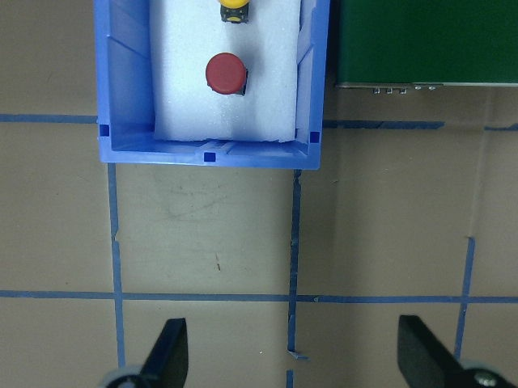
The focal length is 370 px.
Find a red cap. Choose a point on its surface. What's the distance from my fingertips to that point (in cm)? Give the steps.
Where the fingertips would meet: pixel (290, 329), depth ≈ 16.0 cm
Red cap: pixel (225, 72), depth ≈ 35.7 cm
Forward = object depth − fingertip depth = 35.7 − 16.0 = 19.7 cm
Right of the fingertips ≈ -4.7 cm
Down from the fingertips ≈ -17.4 cm
Total distance = √(forward² + right² + down²) = √(19.7² + (-4.7)² + (-17.4)²) = 26.7 cm
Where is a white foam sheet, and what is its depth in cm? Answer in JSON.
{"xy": [189, 32], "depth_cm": 41.9}
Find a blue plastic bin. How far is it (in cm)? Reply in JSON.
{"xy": [125, 86], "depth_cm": 36.0}
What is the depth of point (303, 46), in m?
0.381
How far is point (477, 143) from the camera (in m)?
0.476
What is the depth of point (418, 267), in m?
0.508
